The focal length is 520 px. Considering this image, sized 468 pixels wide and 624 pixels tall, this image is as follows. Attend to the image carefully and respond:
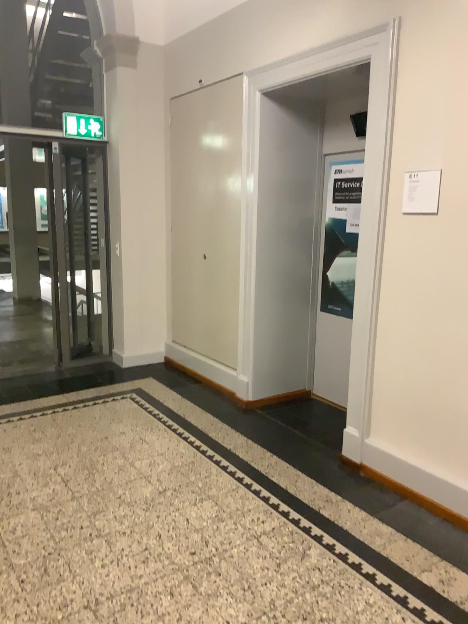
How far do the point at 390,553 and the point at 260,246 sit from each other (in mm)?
2239

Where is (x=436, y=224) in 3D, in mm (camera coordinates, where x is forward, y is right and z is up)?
(2594, 1018, 405)

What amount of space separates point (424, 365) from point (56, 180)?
361cm

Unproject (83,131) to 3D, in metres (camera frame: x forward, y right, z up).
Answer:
(4.73, -1.37, 1.58)

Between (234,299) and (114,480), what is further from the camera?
(234,299)

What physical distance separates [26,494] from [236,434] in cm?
139

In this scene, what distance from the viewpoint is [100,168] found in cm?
494

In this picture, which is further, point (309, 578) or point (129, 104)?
point (129, 104)

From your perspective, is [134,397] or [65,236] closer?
[134,397]

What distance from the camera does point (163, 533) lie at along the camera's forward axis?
2.46 m

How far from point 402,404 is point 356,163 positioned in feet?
6.04

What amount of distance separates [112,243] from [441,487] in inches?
136

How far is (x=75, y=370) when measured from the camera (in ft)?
15.7

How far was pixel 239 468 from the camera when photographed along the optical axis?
310 cm

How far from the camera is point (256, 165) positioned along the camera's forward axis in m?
3.77

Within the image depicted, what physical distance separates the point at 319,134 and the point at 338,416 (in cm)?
218

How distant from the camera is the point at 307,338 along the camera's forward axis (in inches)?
172

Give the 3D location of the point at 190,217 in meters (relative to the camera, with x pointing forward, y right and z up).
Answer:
(4.69, -0.39, 0.80)

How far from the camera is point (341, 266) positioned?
400cm

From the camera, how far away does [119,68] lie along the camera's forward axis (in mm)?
4555

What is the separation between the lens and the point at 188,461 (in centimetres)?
318

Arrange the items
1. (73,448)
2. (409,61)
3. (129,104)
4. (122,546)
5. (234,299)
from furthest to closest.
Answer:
(129,104), (234,299), (73,448), (409,61), (122,546)

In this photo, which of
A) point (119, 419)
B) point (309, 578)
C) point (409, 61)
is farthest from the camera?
point (119, 419)
